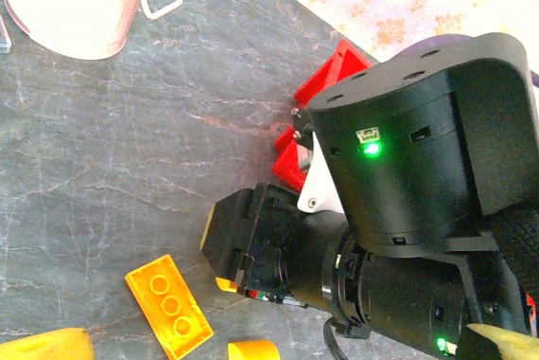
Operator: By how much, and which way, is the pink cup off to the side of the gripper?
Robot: Left: 14.2cm
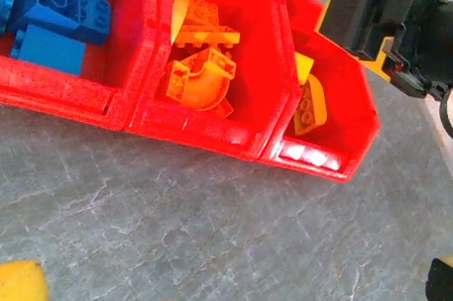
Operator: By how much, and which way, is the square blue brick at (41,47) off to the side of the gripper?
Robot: Left: 12.9cm
